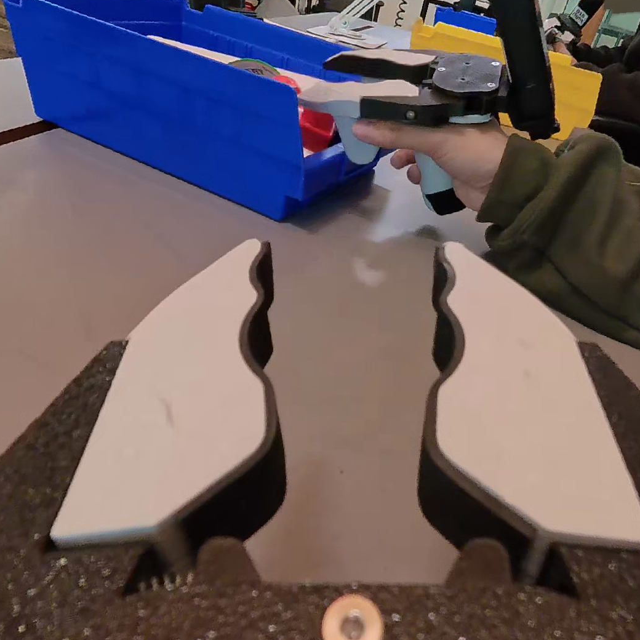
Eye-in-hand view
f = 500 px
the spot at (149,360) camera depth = 90 mm
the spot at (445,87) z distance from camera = 320 mm
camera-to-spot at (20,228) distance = 316 mm
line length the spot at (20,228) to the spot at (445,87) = 286 mm
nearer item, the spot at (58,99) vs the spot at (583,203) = the spot at (583,203)
